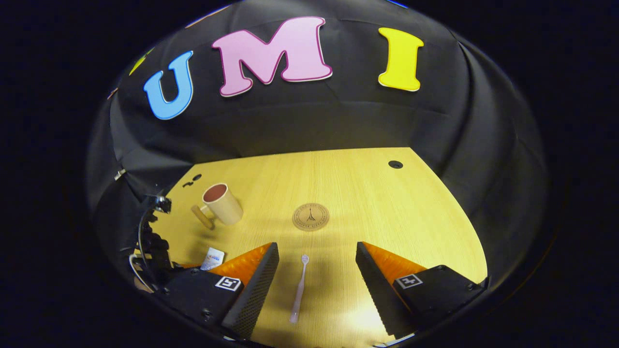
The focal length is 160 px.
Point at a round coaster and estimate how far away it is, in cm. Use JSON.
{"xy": [310, 216], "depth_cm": 34.5}
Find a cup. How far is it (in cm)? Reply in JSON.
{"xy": [220, 201], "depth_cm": 29.4}
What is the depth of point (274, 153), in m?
0.612
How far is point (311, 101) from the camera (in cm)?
43.3
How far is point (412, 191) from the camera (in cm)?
37.9
